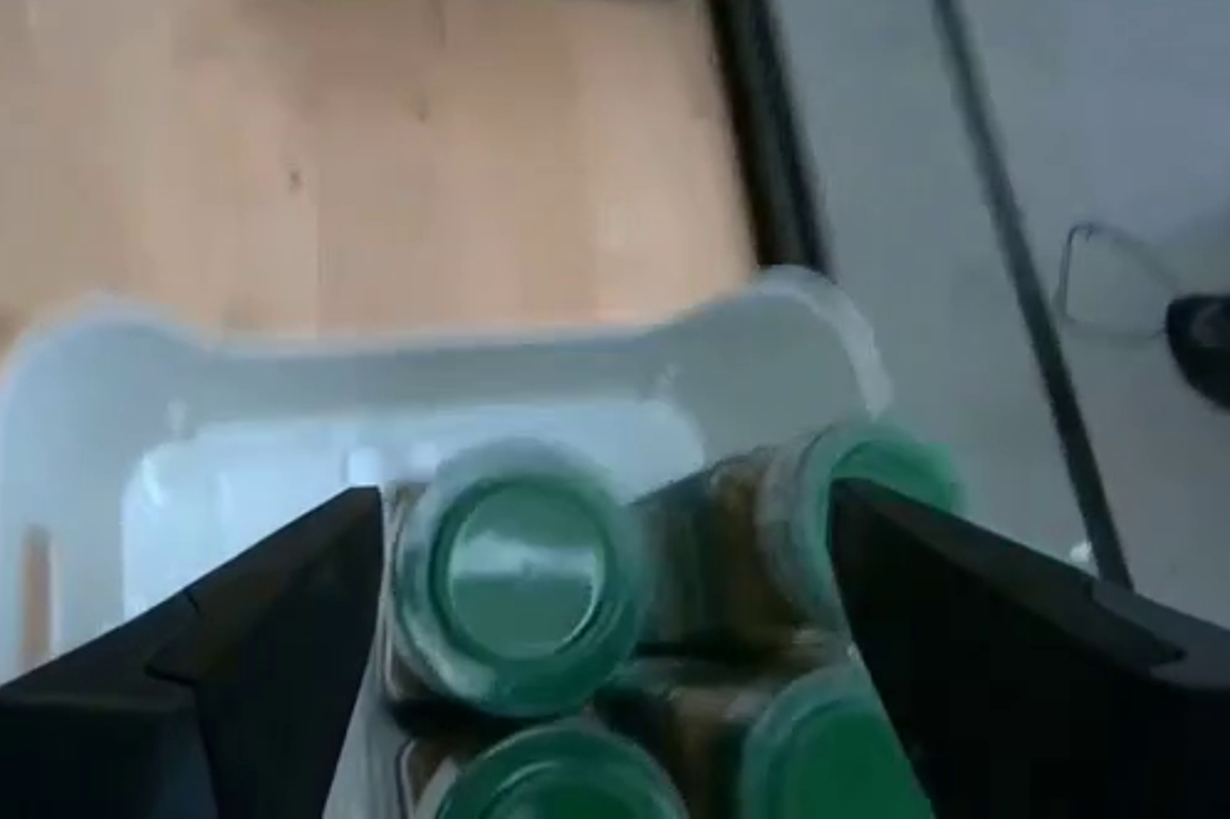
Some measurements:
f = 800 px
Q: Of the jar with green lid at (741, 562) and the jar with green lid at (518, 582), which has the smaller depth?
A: The jar with green lid at (518, 582)
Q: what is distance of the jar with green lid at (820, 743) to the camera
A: Approximately 0.141 m
